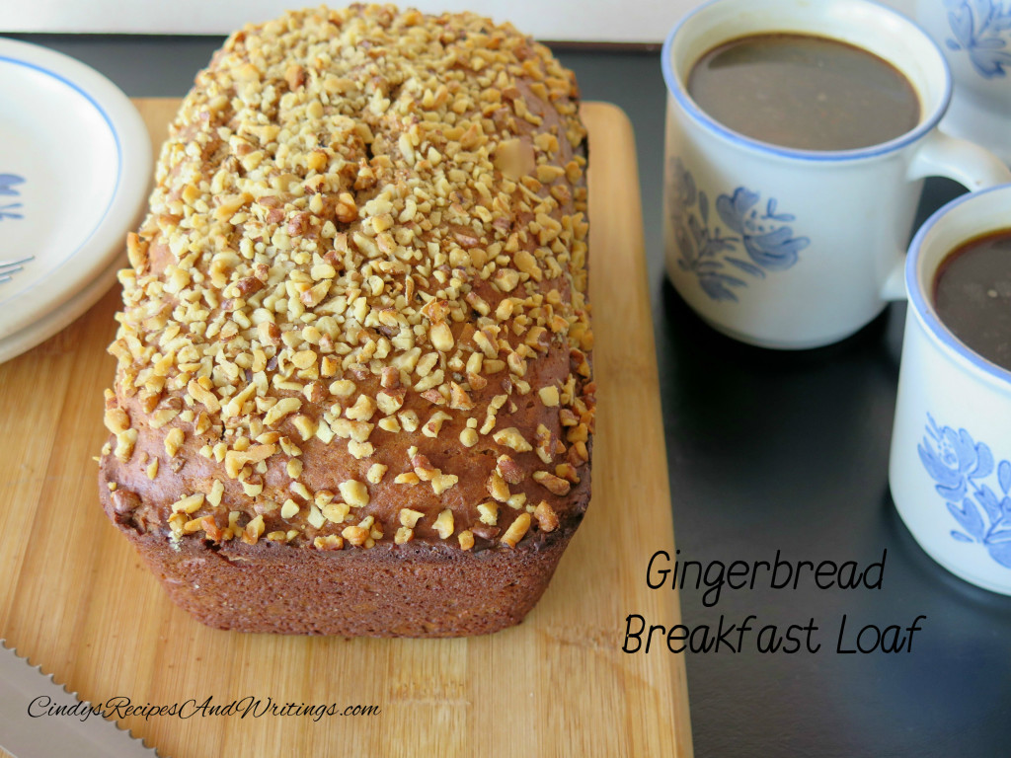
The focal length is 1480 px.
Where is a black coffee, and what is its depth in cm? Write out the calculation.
Location: (805, 93)
Opposite edges: (689, 75), (918, 110)
Size in pixels = sqrt((918 - 689)^2 + (110 - 75)^2) = 232 px
Real size: about 7.4 cm
Distance = focal length * real size / size in pixels = 1480 * 7.4 / 232 = 47.2 cm
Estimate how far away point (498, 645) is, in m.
0.43
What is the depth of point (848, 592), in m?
0.46
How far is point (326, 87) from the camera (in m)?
0.45
